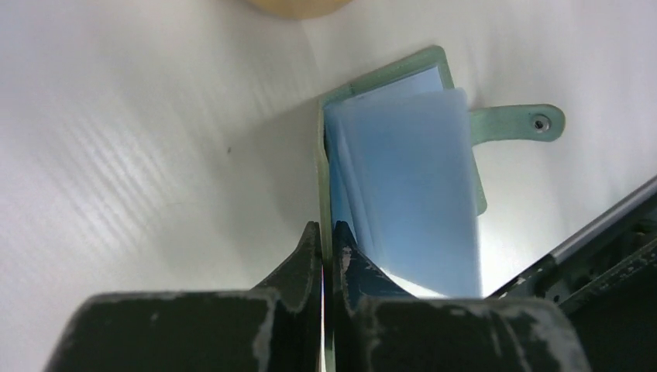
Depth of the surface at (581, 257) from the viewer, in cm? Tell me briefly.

The surface at (581, 257) appears at a camera distance of 25.8 cm.

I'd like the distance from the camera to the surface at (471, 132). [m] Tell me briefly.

In this image, the depth of the surface at (471, 132) is roughly 0.203 m.

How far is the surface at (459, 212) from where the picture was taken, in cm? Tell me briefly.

From the viewpoint of this photo, the surface at (459, 212) is 17.3 cm away.

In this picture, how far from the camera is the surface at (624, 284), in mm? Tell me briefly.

From the lens, the surface at (624, 284) is about 249 mm away.

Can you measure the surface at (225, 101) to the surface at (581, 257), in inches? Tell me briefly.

Measured in 3D, the distance from the surface at (225, 101) to the surface at (581, 257) is 11.0 in.

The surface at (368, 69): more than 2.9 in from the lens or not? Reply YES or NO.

YES.

